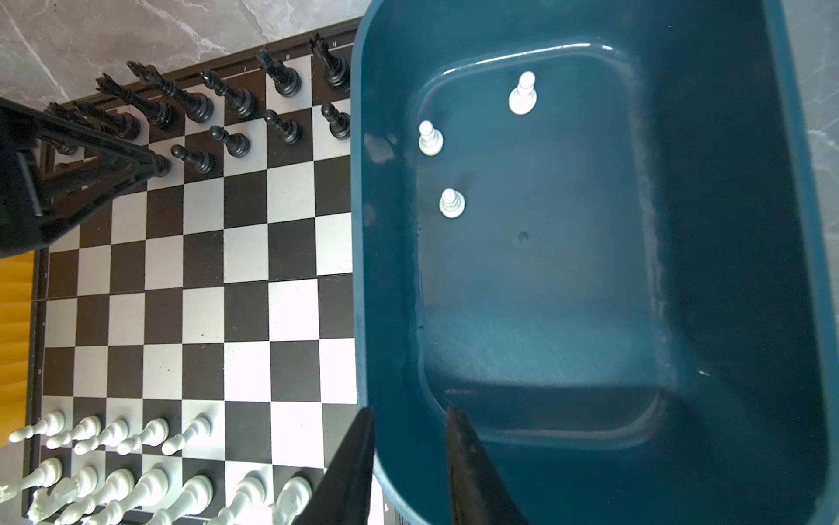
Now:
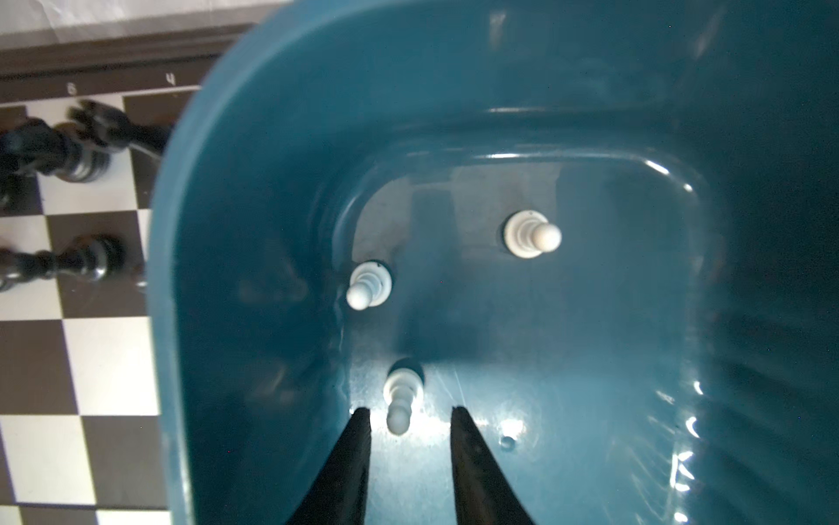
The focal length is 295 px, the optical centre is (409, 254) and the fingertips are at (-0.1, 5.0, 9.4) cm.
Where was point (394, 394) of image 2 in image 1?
[446, 204]
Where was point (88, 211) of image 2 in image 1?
[290, 111]
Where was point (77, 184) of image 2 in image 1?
[286, 97]
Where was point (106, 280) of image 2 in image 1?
[294, 143]
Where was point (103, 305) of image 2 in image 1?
[289, 158]
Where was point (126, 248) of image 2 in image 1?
[304, 127]
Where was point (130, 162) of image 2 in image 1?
[310, 83]
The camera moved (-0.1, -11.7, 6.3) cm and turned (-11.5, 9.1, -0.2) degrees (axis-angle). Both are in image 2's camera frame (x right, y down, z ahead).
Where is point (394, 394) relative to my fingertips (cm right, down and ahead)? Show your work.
Same point in image 1: (446, 204)
Lens distortion: small
Without the rotation = (446, 204) rotated by (11.5, -9.1, 0.2) degrees = (400, 141)
Disparity in y = 141 - 394 = -253 px
Pixels from centre = 141 - 254 = -113 px
Depth = (focal length · move down - pixels from centre · move ahead) / disparity = (295 · (-11.7) - (-113) · 6.3) / (-253) = (-3451.5 - (-711.9)) / (-253) = -2739.6 / (-253) = 10.8 cm
Right of the camera ≈ -0.6 cm
Down from the camera ≈ 4.8 cm
From the fingertips = (right, down, depth) - fingertips = (-0.6, 4.8, 10.8) - (-0.1, 5.0, 9.4) = (-0.5, -0.2, 1.4) cm
If I closed now, would that point be between the fingertips? maybe
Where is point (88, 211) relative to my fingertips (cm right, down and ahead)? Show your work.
Same point in image 1: (290, 111)
Lens distortion: small, but non-square pixels can throw off triangulation
Depth by eye ≈ 10.3 cm
Right of the camera = (x - centre x) · depth / focal length = (88 - 409) · 10.3 / 295 = -11.2 cm
Down from the camera = (y - centre y) · depth / focal length = (211 - 254) · 10.3 / 295 = -1.5 cm
From the fingertips = (right, down, depth) - fingertips = (-11.2, -1.5, 10.3) - (-0.1, 5.0, 9.4) = (-11.1, -6.5, 0.9) cm
If I closed now, would that point be between the fingertips? no
